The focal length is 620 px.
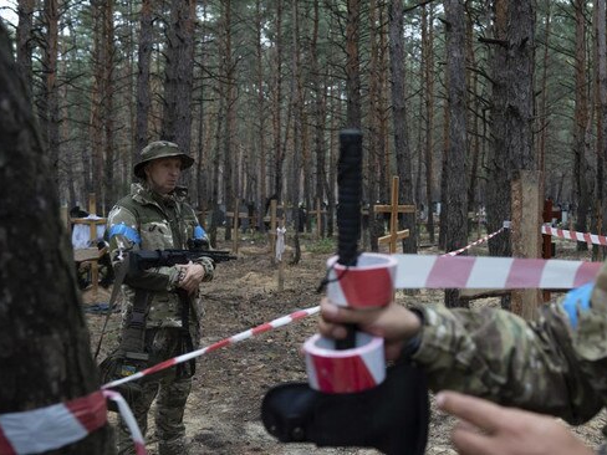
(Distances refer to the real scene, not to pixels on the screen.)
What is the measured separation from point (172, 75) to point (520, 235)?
7.00 meters

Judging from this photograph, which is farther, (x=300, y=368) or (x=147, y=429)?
(x=300, y=368)

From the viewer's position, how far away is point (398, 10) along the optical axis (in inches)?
481

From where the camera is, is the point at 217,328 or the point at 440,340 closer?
the point at 440,340

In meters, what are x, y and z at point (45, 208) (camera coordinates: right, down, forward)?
(-0.56, -0.04, 1.35)

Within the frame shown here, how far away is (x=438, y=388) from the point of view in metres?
1.44

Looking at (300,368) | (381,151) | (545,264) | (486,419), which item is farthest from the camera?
(381,151)

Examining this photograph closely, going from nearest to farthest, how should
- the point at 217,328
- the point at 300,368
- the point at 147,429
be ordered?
1. the point at 147,429
2. the point at 300,368
3. the point at 217,328

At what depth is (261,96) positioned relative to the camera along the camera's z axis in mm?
28264

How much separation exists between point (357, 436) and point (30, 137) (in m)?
0.94

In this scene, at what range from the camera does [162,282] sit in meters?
4.10

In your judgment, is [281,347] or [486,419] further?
[281,347]

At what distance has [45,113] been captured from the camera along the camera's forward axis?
14.9 metres

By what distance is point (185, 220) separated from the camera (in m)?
4.73

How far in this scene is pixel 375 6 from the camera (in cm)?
1641

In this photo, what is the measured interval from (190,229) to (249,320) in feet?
15.4

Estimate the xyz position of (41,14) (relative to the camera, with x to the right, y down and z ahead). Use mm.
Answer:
(-6534, -5325, 15508)

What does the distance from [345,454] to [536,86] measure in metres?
31.0

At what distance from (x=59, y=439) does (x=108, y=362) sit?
2.76 metres

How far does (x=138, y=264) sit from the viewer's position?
3957 mm

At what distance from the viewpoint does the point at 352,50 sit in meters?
16.1

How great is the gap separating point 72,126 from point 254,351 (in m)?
29.4

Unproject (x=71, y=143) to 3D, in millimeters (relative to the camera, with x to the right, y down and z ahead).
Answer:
(-16019, -5800, 42888)
